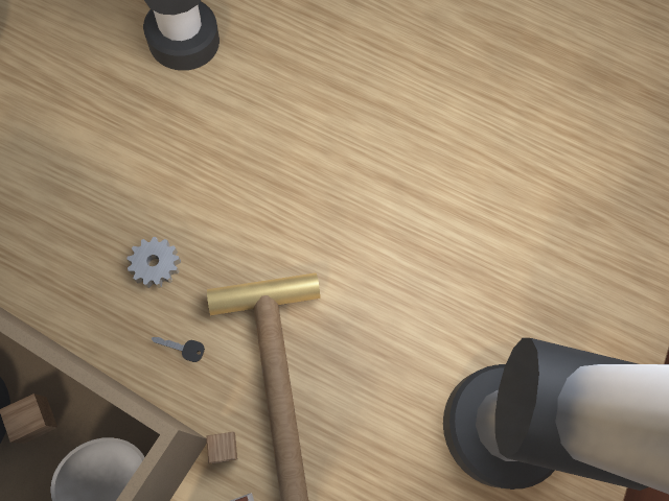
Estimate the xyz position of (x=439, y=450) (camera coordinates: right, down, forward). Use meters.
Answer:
(0.102, 0.194, 0.600)

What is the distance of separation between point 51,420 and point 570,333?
518 mm

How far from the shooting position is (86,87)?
27.75 inches

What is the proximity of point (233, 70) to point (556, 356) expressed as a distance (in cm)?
49.6

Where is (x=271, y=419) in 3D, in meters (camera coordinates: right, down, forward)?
(-0.059, 0.158, 0.580)

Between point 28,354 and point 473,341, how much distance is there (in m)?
0.439

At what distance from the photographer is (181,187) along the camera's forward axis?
2.206ft

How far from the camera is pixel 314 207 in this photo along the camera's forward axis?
2.216ft

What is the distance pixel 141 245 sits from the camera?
2.080 feet

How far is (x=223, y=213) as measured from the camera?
66.6 cm

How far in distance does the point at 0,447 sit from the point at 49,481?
5.7 cm

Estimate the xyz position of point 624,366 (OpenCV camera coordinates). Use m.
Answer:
(0.168, 0.067, 0.357)

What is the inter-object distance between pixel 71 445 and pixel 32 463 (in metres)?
0.036

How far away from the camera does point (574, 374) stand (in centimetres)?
40.5

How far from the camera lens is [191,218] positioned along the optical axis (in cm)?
66.1

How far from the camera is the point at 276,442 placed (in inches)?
22.51

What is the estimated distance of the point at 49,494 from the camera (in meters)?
0.562

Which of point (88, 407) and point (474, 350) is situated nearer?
point (88, 407)

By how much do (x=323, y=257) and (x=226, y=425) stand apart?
195 mm
